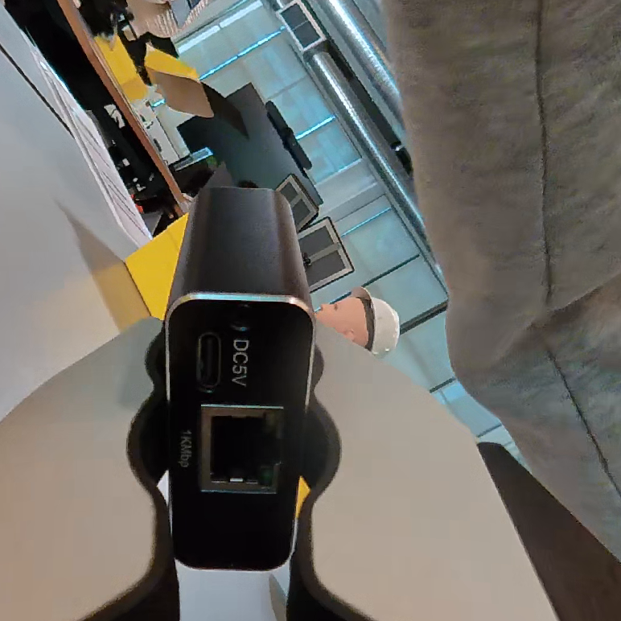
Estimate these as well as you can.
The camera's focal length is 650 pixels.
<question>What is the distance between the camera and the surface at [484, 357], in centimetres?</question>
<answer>That's 22cm.</answer>
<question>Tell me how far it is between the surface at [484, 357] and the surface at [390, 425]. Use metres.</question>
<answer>The distance is about 0.13m.</answer>
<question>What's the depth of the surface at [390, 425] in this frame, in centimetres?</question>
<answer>Maybe 10cm.</answer>
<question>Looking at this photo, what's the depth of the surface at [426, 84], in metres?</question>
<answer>The camera is 0.15m from the surface at [426, 84].</answer>
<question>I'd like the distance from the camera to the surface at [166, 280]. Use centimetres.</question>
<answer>Roughly 59cm from the viewpoint.</answer>
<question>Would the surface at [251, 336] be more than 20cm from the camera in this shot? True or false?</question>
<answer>False</answer>
